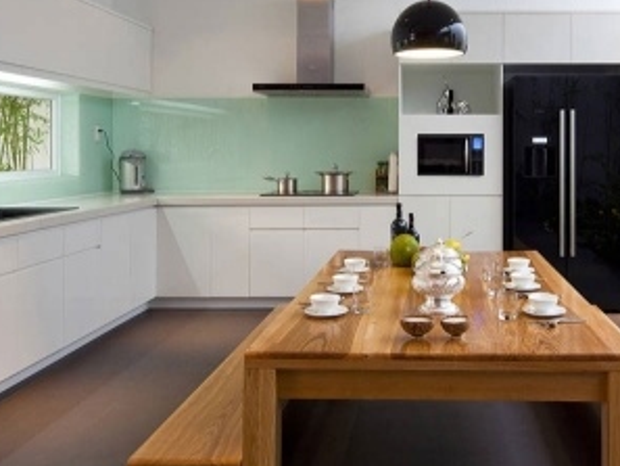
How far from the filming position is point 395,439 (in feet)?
9.24

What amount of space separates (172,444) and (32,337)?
188cm

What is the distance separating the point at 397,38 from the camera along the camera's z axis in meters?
2.56

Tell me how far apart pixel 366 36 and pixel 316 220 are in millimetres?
1554

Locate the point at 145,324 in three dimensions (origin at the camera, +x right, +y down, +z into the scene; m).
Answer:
(-1.10, 0.62, 4.96)

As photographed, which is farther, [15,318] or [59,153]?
[59,153]

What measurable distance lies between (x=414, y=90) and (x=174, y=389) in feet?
9.31

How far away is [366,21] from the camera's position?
5114 millimetres

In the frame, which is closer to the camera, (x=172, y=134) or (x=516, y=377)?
(x=516, y=377)

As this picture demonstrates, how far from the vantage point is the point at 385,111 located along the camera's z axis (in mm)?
5251

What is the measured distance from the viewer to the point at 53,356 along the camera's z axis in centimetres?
411

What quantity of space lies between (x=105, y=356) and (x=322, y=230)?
1.59 meters

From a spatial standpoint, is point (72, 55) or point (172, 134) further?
point (172, 134)

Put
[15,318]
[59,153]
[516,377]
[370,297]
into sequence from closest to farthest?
[516,377] → [370,297] → [15,318] → [59,153]

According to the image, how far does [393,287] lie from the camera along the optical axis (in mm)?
2596

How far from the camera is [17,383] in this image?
383 cm

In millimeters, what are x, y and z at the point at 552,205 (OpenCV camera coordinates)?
(1738, -187, 4474)

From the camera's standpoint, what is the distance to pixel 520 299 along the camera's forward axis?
2.33 metres

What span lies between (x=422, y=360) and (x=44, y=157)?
4.05 meters

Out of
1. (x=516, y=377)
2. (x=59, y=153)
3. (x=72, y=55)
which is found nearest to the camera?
(x=516, y=377)

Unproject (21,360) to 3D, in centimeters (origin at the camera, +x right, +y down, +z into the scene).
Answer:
(-139, 61, 368)

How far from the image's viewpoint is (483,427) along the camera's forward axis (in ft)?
9.42

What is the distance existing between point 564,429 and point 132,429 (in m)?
1.89
